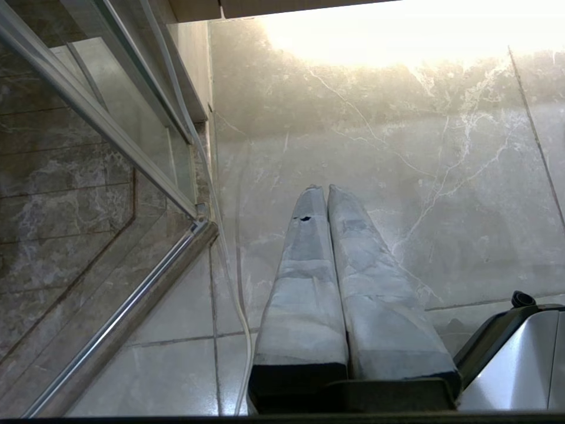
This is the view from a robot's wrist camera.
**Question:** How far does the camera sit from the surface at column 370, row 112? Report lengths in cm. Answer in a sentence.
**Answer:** Along the camera's viewing axis, the surface at column 370, row 112 is 64.7 cm out.

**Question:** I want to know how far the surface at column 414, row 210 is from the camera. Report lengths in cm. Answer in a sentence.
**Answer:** The distance from the camera to the surface at column 414, row 210 comes out to 59.8 cm.

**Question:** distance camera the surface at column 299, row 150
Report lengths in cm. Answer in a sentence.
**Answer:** The surface at column 299, row 150 has a depth from the camera of 63.2 cm.

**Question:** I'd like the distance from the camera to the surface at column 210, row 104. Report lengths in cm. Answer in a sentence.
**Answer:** The z-distance from the camera to the surface at column 210, row 104 is 64.6 cm.

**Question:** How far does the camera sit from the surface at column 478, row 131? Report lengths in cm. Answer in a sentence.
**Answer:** Judging by eye, the surface at column 478, row 131 is 63.1 cm from the camera.

